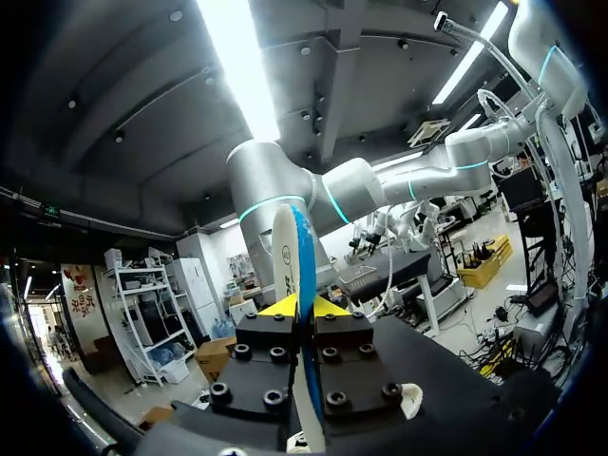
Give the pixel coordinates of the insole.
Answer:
(295,256)

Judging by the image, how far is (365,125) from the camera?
4.204 m

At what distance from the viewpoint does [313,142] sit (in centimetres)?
427.5

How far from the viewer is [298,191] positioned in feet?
0.892

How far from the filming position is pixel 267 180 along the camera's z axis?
249 millimetres

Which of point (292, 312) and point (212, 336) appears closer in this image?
point (292, 312)

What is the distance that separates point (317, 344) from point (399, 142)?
5.790 m

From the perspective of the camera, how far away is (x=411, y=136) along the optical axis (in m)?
4.539

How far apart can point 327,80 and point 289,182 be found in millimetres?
2827

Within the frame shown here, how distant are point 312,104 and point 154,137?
8.646 feet

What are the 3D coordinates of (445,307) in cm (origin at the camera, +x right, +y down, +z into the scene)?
(127.5, 77.5, 139.6)

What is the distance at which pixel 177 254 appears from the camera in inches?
176.31

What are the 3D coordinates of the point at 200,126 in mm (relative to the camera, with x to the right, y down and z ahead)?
(-1608, -1473, 2518)

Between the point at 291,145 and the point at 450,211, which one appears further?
the point at 450,211

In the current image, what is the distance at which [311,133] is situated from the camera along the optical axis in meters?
3.873

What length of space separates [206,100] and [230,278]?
420.2 centimetres

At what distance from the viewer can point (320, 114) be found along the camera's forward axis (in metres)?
3.104

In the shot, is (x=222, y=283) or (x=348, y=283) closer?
(x=348, y=283)
